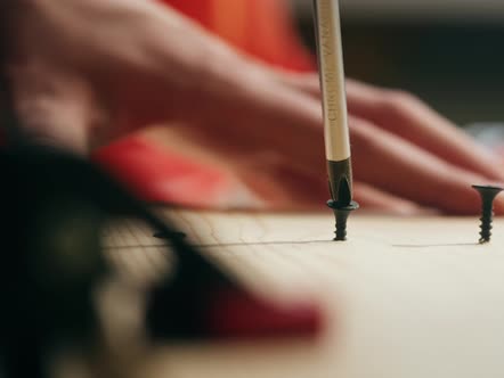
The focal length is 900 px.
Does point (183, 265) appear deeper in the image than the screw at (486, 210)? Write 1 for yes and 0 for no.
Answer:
0
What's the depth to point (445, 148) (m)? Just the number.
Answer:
0.281
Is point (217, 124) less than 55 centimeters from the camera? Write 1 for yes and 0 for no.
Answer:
1
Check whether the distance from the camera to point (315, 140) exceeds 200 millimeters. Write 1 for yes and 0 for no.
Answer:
1
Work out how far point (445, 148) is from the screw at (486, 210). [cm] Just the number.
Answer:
6.3
